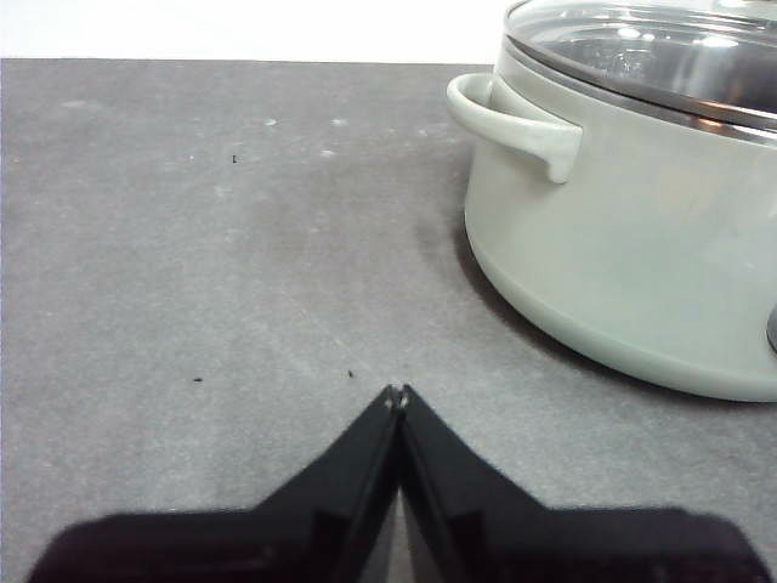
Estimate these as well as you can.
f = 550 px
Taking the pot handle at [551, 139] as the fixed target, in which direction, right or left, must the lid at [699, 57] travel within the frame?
Left

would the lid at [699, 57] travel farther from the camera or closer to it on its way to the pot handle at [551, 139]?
Closer

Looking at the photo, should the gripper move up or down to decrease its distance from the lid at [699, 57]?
Up

